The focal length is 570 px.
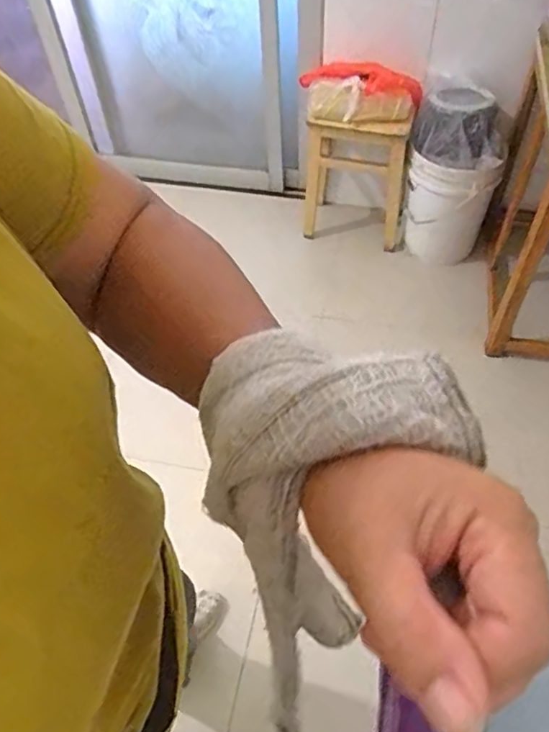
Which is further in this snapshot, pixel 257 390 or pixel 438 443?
pixel 257 390

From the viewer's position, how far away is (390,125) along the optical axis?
65.07 inches

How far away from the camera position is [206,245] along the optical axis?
30.9 cm

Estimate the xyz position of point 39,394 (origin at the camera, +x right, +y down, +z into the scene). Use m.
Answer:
(-0.089, 0.011, 0.222)

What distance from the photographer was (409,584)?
159 mm

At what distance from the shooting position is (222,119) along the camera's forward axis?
2016 millimetres

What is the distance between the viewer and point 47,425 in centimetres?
22.6

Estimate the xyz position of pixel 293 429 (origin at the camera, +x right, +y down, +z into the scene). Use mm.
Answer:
(7, 23, 202)

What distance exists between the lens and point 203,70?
195.1 cm

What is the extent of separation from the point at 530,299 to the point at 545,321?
0.082m

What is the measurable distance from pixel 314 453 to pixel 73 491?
0.102 m

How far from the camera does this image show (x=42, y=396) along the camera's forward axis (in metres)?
0.224

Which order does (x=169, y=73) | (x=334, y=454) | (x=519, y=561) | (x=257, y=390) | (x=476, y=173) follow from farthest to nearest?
(x=169, y=73)
(x=476, y=173)
(x=257, y=390)
(x=334, y=454)
(x=519, y=561)

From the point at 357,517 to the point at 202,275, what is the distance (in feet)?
0.555

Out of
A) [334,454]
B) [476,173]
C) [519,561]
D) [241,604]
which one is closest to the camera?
[519,561]

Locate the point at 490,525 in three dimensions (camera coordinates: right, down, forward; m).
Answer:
(0.065, 0.048, 0.165)

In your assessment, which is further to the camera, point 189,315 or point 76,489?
point 189,315

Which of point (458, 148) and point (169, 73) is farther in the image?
point (169, 73)

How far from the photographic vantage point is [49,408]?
0.745ft

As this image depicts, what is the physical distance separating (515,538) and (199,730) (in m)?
1.156

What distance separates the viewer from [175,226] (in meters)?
0.307

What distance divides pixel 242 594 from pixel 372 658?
0.322m

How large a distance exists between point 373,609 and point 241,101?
2.047 m
